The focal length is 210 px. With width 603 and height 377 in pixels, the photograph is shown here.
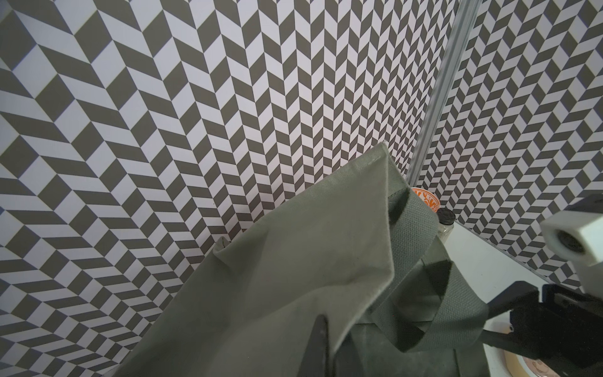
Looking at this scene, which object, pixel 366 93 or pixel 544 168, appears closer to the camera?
pixel 366 93

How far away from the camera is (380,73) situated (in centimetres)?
40.8

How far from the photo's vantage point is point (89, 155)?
0.732 ft

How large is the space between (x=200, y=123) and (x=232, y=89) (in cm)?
5.9

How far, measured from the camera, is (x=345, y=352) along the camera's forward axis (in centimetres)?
6.9

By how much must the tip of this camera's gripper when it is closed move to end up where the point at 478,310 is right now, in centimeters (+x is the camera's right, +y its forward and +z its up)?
(13.7, 8.3, -3.7)

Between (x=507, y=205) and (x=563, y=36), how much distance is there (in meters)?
0.34

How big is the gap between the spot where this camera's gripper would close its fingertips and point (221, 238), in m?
0.32

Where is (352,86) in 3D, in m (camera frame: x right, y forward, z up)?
(0.066, 0.384, 0.194)

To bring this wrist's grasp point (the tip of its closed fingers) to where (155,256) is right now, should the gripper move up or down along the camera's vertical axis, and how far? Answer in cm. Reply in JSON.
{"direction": "down", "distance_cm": 3.2}

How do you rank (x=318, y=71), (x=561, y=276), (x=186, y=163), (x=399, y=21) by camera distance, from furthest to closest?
(x=561, y=276), (x=399, y=21), (x=318, y=71), (x=186, y=163)

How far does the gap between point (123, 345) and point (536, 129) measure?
89.9 cm

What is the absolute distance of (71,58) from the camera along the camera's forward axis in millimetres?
184

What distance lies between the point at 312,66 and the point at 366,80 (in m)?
0.13

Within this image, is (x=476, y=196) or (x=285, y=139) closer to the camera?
(x=285, y=139)

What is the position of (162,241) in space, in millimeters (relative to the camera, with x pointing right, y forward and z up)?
(-234, 320, -59)

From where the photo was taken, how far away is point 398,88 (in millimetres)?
461

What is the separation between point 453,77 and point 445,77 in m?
0.02

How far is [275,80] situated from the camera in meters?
0.30

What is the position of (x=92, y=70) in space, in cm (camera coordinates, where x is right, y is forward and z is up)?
(-20.6, 19.4, 11.2)

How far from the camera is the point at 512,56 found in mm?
433

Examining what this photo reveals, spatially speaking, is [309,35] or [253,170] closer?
[309,35]

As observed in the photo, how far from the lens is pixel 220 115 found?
27.9 cm

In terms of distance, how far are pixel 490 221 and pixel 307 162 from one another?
0.54 metres

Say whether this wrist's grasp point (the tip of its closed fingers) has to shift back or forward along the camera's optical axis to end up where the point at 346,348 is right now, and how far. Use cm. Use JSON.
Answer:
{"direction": "back", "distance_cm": 2.5}

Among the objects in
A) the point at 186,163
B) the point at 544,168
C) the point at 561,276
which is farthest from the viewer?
the point at 561,276

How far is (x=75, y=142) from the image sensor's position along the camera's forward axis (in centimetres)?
21.2
